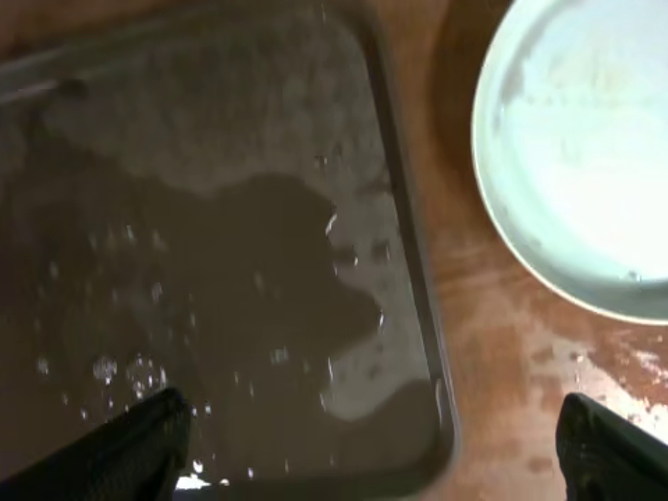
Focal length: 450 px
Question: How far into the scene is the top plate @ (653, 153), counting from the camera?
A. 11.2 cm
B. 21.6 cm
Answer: B

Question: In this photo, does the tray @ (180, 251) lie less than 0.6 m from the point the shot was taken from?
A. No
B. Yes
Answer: B

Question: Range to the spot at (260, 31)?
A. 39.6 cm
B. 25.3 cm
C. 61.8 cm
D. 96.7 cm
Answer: B

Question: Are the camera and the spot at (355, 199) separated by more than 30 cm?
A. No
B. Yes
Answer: A

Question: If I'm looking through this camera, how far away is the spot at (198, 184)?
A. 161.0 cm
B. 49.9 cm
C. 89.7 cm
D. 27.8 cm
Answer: D

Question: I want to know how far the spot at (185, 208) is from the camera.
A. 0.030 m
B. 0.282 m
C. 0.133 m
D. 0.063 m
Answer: B

